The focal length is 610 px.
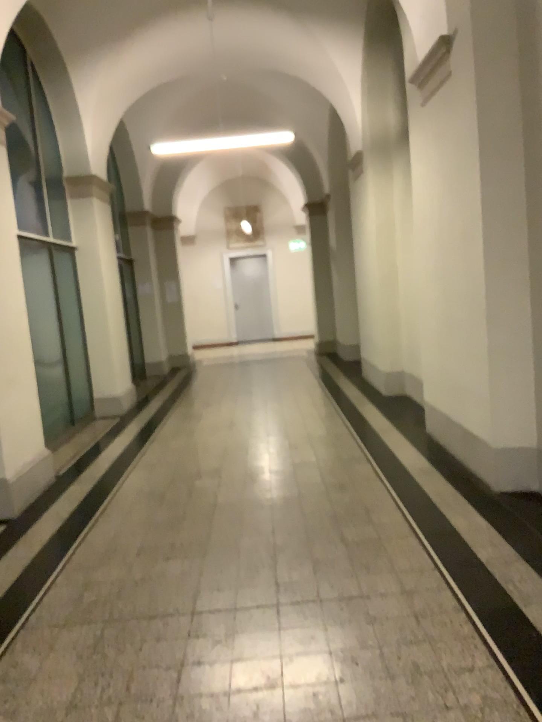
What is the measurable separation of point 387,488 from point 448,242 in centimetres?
184

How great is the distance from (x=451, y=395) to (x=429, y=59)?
99.2 inches

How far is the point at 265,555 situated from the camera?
3.35 meters

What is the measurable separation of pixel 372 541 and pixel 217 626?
1.09m

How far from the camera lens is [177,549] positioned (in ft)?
11.6

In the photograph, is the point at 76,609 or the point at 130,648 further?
the point at 76,609

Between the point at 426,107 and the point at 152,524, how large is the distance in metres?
3.70

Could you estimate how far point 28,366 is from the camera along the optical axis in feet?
15.9

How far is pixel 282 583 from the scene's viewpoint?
3.03m

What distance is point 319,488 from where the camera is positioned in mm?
4379

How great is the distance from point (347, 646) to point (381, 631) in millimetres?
171

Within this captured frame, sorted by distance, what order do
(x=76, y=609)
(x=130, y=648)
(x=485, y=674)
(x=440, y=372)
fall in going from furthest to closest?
(x=440, y=372)
(x=76, y=609)
(x=130, y=648)
(x=485, y=674)

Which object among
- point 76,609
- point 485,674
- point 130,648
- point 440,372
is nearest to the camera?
point 485,674

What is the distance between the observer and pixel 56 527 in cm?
407

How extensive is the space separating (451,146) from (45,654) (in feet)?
12.6

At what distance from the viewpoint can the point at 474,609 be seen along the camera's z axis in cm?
264

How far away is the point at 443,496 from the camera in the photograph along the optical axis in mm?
3988

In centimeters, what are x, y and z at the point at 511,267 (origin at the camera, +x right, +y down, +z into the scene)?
(151, -53, 381)

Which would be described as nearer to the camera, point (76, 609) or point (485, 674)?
point (485, 674)

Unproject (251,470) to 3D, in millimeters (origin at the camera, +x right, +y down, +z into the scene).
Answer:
(-149, 952, 4902)

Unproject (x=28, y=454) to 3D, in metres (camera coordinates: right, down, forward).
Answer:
(-1.88, 0.79, 4.73)

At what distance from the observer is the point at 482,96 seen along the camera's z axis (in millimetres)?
3736
